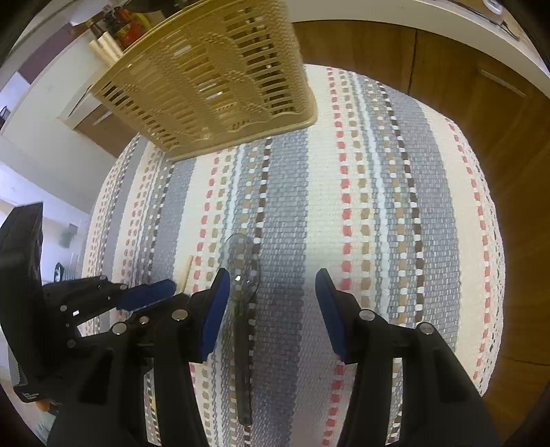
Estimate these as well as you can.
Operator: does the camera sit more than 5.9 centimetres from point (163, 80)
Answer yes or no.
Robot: yes
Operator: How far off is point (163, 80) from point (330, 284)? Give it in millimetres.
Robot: 188 millimetres
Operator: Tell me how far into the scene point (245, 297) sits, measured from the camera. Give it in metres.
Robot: 0.159 metres
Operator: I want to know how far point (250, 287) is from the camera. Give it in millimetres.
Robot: 160 millimetres
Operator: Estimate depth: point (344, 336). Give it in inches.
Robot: 2.8 inches
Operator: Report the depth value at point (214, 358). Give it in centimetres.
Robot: 15.0 centimetres
